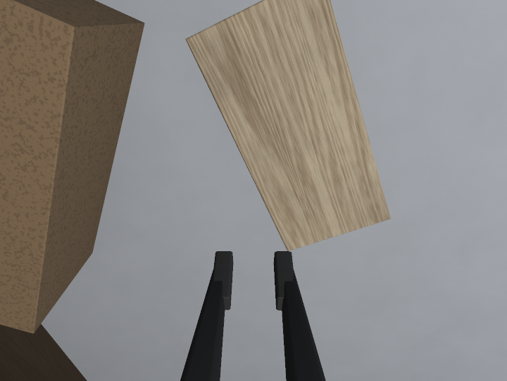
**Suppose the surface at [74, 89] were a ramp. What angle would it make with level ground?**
90 degrees.

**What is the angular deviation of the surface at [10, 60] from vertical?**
90 degrees.

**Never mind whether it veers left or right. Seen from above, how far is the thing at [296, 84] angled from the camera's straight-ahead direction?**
27 degrees.

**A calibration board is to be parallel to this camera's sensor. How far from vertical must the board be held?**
61 degrees.

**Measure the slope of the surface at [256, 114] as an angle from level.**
0 degrees.

